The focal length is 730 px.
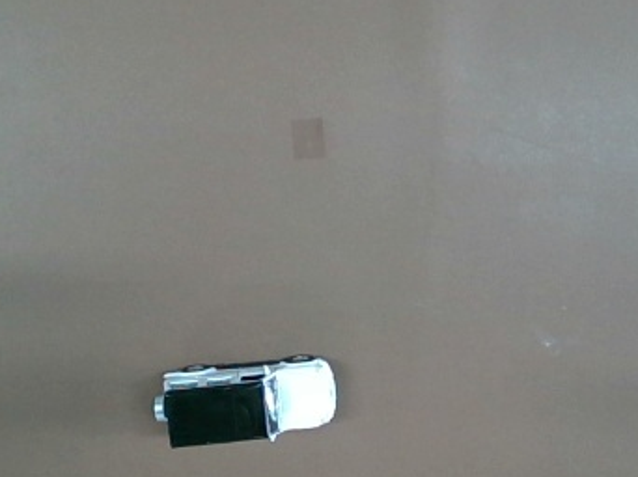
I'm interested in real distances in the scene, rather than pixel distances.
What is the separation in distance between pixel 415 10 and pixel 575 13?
12.1 cm

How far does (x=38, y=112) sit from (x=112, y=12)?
0.091 m

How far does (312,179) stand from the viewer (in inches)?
21.41

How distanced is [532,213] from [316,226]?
0.545 ft

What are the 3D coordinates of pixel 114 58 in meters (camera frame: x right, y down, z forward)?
(-0.147, -0.130, 0.530)

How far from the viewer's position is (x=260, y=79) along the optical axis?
53.6 centimetres

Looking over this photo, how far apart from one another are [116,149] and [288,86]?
0.134 metres

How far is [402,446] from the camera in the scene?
565mm

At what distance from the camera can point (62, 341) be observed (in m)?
0.547

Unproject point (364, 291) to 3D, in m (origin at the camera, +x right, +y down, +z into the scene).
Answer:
(0.035, 0.041, 0.553)

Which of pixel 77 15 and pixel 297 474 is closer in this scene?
pixel 77 15

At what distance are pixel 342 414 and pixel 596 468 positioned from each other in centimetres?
21.2

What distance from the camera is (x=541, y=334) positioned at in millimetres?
560

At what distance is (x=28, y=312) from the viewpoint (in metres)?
0.544

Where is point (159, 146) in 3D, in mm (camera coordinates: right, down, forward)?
(-117, -67, 537)

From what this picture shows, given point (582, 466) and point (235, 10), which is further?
point (582, 466)

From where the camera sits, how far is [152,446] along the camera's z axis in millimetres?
558

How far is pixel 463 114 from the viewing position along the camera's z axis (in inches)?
21.39

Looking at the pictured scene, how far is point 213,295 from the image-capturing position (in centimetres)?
55.0

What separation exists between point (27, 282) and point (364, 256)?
25.4 centimetres

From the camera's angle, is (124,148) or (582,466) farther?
(582,466)
